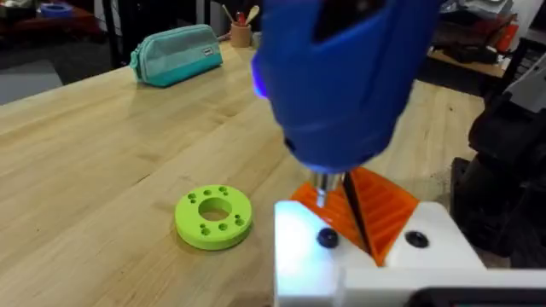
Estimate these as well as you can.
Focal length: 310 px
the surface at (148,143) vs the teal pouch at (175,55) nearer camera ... The surface at (148,143).
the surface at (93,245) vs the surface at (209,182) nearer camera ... The surface at (93,245).
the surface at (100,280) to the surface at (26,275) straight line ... 66mm.
